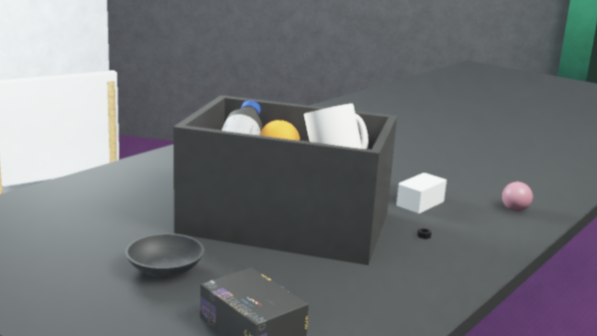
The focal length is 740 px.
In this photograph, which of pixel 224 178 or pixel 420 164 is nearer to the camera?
pixel 224 178

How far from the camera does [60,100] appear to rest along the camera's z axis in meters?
2.35

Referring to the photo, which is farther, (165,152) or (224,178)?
(165,152)

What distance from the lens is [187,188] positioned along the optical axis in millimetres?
1100

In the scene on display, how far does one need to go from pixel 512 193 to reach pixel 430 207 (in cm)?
14.0

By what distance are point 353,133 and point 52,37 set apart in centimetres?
158.5

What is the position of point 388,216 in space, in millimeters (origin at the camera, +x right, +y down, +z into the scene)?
(149, 81, 1236)

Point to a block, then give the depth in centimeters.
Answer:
(421, 192), 124.5 centimeters

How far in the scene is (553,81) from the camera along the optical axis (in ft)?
7.57

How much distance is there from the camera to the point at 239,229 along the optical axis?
1100 mm

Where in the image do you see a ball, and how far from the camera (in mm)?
[517,196], 1261 mm

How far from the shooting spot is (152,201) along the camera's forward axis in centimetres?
124.1

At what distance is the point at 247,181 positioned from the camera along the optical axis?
1.07 m

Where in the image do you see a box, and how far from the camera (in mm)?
[253, 312], 838 mm

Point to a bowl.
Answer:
(164, 254)

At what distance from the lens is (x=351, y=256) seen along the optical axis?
106.9cm

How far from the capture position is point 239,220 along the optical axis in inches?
43.13

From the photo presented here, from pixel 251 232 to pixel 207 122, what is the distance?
0.20m

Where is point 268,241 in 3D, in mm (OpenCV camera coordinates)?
(-44, 109, 1095)

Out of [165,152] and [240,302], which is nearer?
[240,302]

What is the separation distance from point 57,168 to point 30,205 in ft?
4.17
